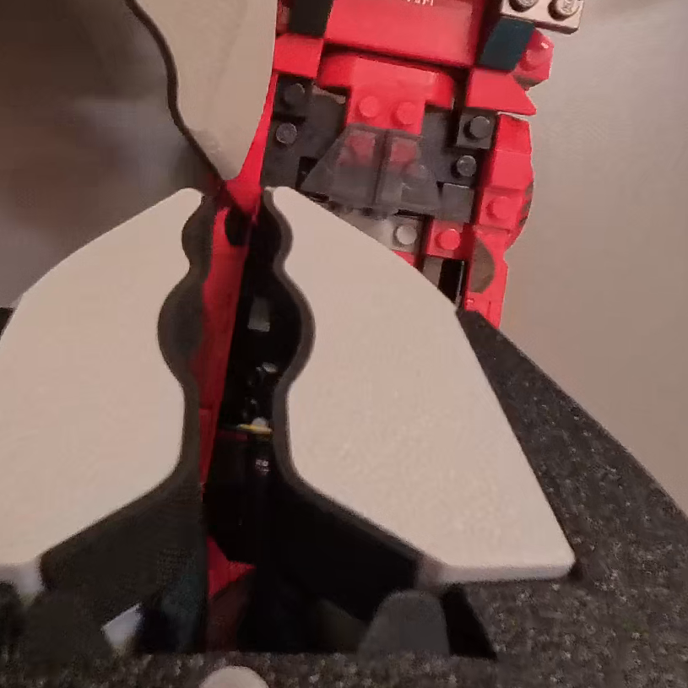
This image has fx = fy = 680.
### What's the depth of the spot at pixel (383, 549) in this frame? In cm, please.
Maybe 7.1 cm.

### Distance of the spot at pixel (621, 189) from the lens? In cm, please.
Maybe 18.3 cm.

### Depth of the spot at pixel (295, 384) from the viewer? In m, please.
Close to 0.085 m.

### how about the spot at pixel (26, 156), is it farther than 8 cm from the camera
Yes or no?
yes

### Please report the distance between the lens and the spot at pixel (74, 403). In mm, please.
Approximately 78 mm.

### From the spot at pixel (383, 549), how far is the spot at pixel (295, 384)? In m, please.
The distance is about 0.023 m.

